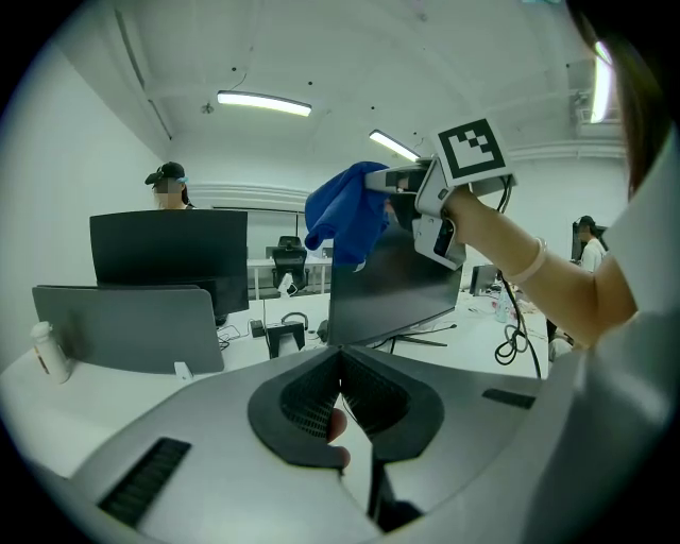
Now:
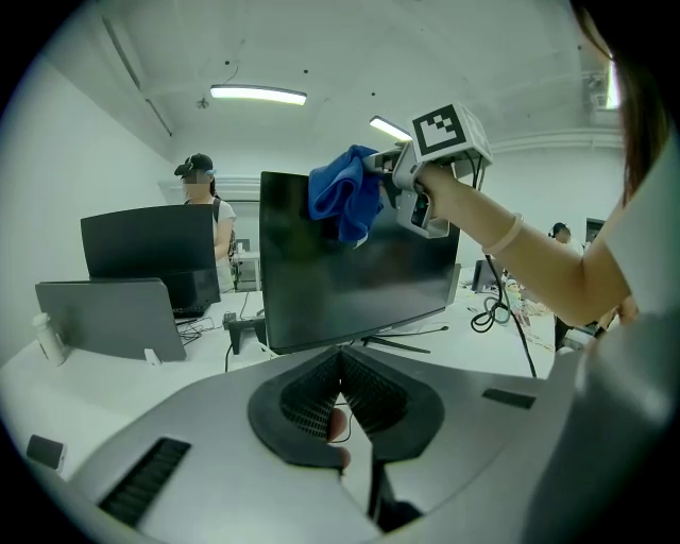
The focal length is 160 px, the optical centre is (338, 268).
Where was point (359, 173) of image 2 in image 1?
moved
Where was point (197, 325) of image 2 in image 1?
[221, 334]
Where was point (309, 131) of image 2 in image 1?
[310, 141]
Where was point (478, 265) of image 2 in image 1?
[475, 270]
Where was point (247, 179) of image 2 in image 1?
[243, 186]
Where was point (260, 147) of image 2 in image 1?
[262, 155]
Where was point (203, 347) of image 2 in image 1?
[236, 357]
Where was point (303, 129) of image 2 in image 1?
[304, 139]
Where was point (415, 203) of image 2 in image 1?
moved
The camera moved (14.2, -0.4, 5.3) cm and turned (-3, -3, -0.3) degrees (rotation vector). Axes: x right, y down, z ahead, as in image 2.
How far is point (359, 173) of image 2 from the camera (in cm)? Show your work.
Same point in image 1: it moved, so can't triangulate
Depth ≈ 22.9 cm
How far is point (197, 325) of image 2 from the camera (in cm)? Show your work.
Same point in image 1: (221, 334)
Lens distortion: too large to triangulate
Depth ≈ 51.1 cm
